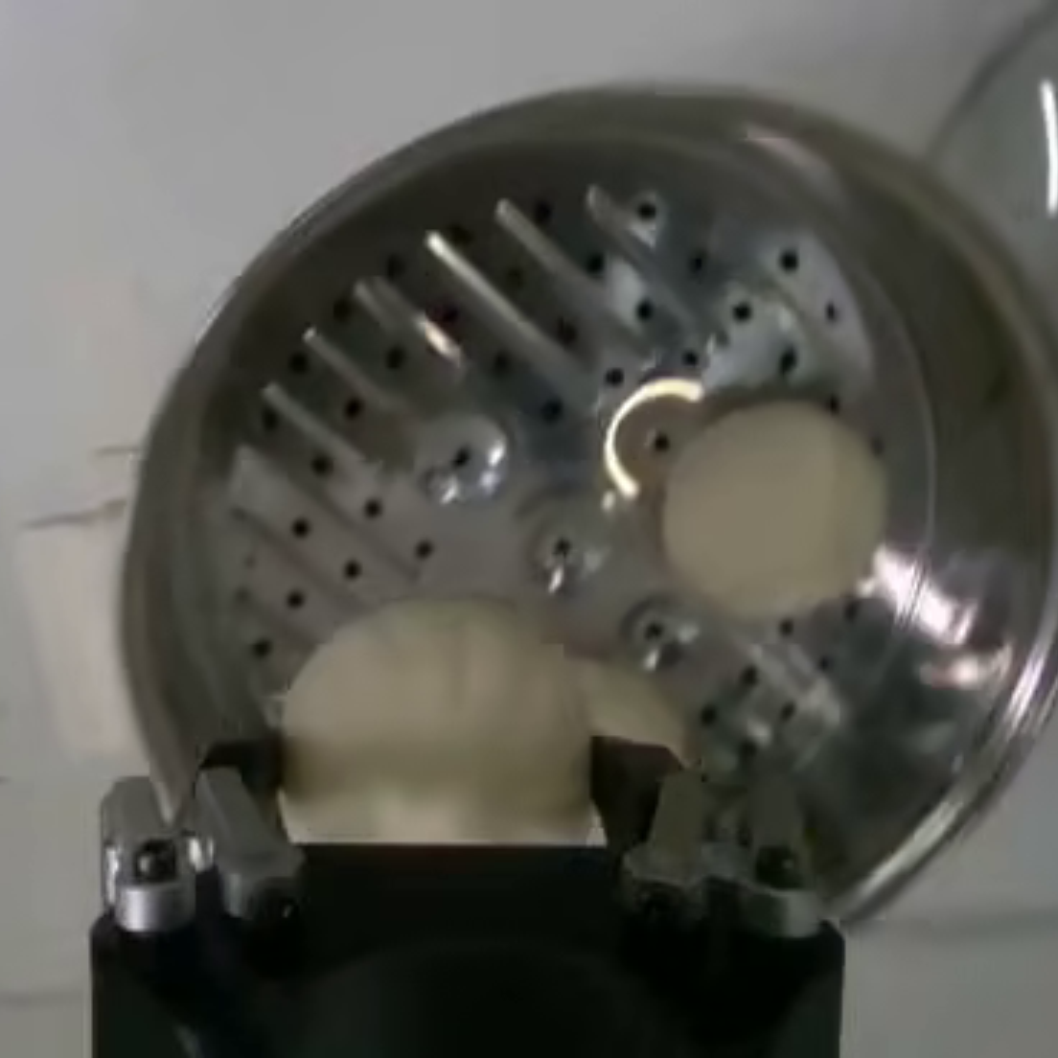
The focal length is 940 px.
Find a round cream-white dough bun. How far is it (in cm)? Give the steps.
Position in the image: (777, 493)
Edges: (662, 511), (886, 511)
Size in pixels = 886 − 662 = 224 px
True size ≈ 7.2 cm
Depth = focal length × true size / size in pixels = 940 × 7.2 / 224 = 30.2 cm
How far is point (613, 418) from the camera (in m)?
0.34
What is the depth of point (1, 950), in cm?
57.5
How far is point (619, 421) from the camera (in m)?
0.34
